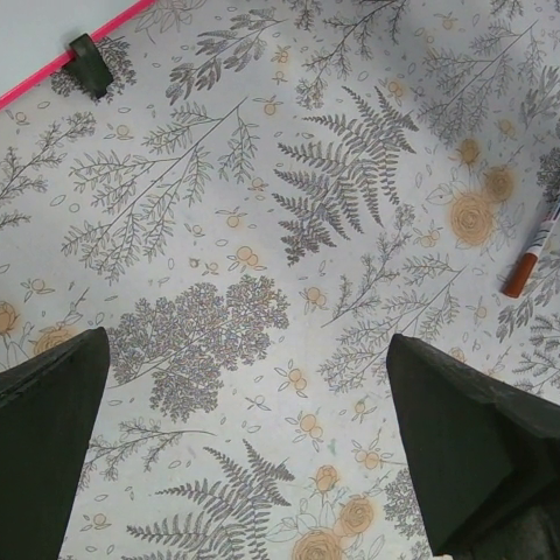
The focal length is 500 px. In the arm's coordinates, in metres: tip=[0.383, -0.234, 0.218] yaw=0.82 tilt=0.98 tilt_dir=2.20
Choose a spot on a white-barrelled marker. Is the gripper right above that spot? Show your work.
White-barrelled marker: pixel (543, 228)
Spot straight below the gripper: (170, 336)
Error right in the image ~ 0.312 m
Error up in the image ~ 0.090 m
Image right, in the arm's axes = (cos(yaw), sin(yaw)) = (cos(0.82), sin(0.82)) = (0.682, 0.731)
Image up, in the arm's axes = (-sin(yaw), cos(yaw)) = (-0.731, 0.682)
Move = error right * image right + error up * image up = 0.312 * (0.682, 0.731) + 0.090 * (-0.731, 0.682) = (0.147, 0.289) m
Target = tip + move = (0.383, -0.234) + (0.147, 0.289) = (0.530, 0.055) m
Distance to move = sqrt(0.147**2 + 0.289**2) = 0.324 m
Lined up (within 0.02 m)? 0.324 >= 0.02, so no
